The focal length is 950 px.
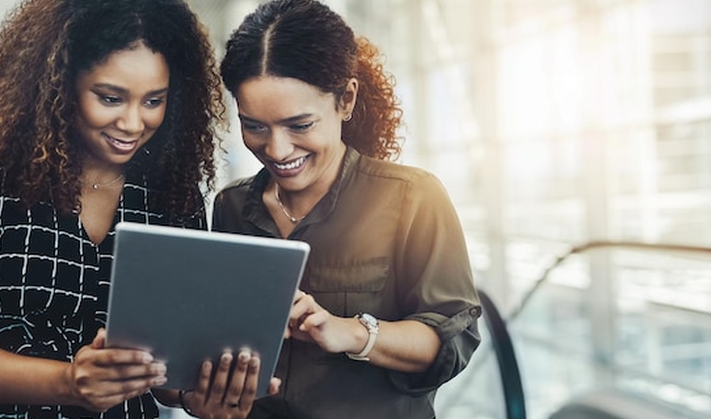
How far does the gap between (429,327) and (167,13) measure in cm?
59

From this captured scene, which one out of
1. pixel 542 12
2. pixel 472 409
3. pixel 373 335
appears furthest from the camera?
pixel 542 12

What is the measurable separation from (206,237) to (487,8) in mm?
5942

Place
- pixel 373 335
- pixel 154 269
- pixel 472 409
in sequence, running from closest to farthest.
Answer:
pixel 154 269 → pixel 373 335 → pixel 472 409

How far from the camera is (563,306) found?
20.7 feet

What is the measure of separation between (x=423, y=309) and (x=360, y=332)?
11cm

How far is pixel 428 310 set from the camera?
1381mm

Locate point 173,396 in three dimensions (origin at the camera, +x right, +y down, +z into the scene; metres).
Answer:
(-0.28, 0.29, 1.47)

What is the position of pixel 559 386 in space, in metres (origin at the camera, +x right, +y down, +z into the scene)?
(1.34, 1.17, 6.24)

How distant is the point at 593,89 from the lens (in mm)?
5670

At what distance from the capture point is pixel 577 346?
624 cm

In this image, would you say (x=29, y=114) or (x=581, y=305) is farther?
(x=581, y=305)

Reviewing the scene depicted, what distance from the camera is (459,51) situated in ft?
23.6

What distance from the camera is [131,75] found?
4.24 ft

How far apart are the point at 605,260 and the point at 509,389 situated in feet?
10.7

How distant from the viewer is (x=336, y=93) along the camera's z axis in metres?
1.37

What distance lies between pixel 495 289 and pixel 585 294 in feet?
3.34

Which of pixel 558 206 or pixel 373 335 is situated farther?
pixel 558 206

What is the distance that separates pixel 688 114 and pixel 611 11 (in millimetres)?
871

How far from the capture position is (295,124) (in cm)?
135

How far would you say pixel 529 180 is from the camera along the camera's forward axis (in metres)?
6.67

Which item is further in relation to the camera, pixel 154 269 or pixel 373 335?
pixel 373 335

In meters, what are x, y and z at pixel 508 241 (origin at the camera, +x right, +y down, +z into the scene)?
(1.10, 0.23, 6.82)
